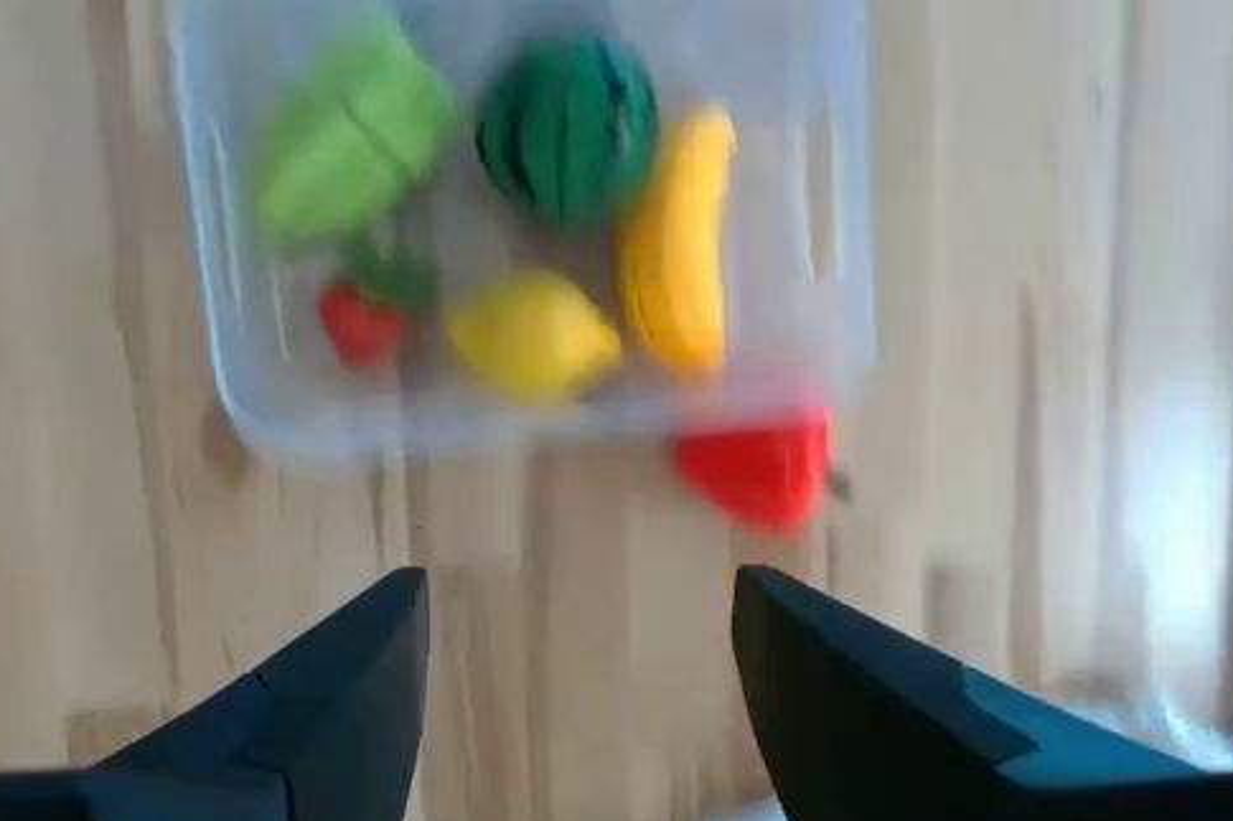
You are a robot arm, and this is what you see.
The camera depth at the green fruit @ (568, 125) is 26.5 centimetres.
To fit around the green fruit @ (568, 125), the fingers should spread 6.2 centimetres.
